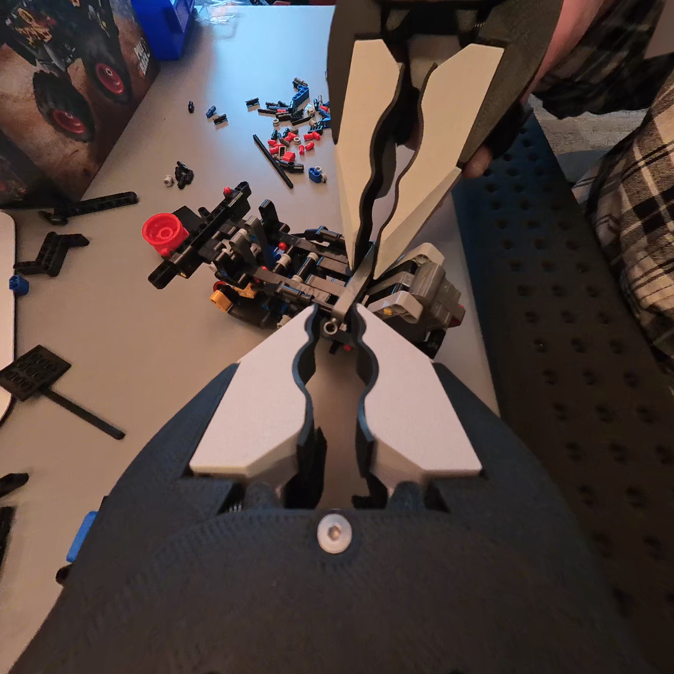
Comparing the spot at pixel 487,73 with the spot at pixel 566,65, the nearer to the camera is the spot at pixel 487,73.
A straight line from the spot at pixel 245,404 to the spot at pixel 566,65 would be 277 mm long.
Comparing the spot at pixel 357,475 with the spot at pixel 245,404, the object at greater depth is the spot at pixel 357,475.
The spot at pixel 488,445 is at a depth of 68 mm.
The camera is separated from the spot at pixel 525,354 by 185 mm.
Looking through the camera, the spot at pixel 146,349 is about 208 mm away.
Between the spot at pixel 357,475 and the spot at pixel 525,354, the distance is 133 mm.
